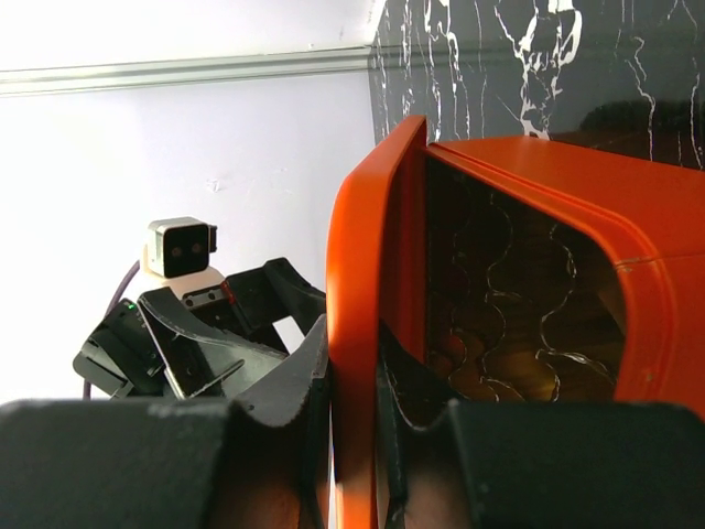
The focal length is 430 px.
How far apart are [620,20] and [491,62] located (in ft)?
0.369

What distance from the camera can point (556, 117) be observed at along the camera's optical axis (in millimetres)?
201

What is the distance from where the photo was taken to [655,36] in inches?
5.58

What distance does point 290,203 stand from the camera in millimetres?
758

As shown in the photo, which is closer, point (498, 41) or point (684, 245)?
point (684, 245)

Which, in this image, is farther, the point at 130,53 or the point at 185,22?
the point at 130,53

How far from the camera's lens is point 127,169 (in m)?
0.724

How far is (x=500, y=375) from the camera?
0.194m

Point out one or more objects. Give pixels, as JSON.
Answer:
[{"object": "wavy clear divider", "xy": [507, 310]}]

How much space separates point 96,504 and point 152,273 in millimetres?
338

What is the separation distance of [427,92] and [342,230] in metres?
0.338

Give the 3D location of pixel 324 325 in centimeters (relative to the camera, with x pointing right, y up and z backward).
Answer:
(-1.0, -1.7, -13.0)

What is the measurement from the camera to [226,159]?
73.9 centimetres

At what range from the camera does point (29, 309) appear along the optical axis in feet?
2.402

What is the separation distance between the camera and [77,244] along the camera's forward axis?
729 mm

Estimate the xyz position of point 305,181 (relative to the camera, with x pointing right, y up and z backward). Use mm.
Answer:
(-90, 154, -757)

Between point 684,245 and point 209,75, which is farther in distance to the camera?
point 209,75

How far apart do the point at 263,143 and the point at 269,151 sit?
0.052 feet
